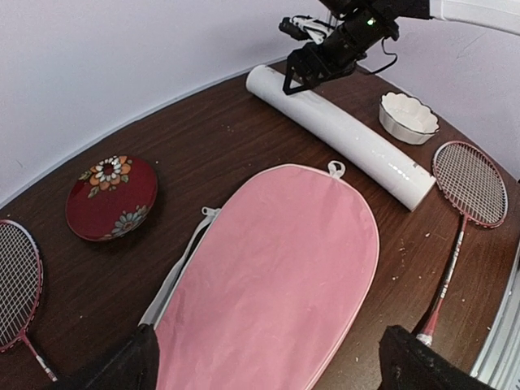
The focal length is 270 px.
<question>How far must you still advance to be level with the long white tube @ 401,176? Report lengths in m. Return JSON.</question>
<answer>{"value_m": 0.298}</answer>
<question>What's the approach distance from the fingertips to the small round dish @ 110,199? Report lengths in m. Return JSON.</question>
<answer>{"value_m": 0.274}</answer>
<question>so is the long white tube @ 401,176 left of the tool tip or what
Return JSON.</question>
<answer>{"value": false}</answer>
<question>From the camera, how far is the pink bag @ 257,313? Report lengths in m. Return JSON.</question>
<answer>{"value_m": 0.300}</answer>
<question>distance left right from fingers to the pink bag @ 257,313? Report lengths in m. Return JSON. Use signs: + is right.</question>
<answer>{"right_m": -0.014}</answer>
